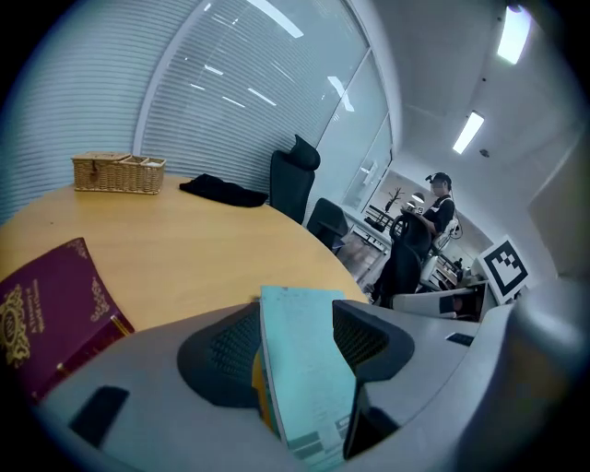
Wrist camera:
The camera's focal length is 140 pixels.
* **camera-nearest of the surface at column 200, row 194 and the surface at column 291, row 297:** the surface at column 291, row 297
* **camera-nearest of the surface at column 387, row 241 and the surface at column 300, row 346:** the surface at column 300, row 346
* **camera-nearest of the surface at column 253, row 351 and the surface at column 283, row 329:** the surface at column 253, row 351
* **the surface at column 392, row 135 distance from viewpoint:** 1932mm
* **Distance (the surface at column 387, row 241, the surface at column 392, row 135):** 2156mm
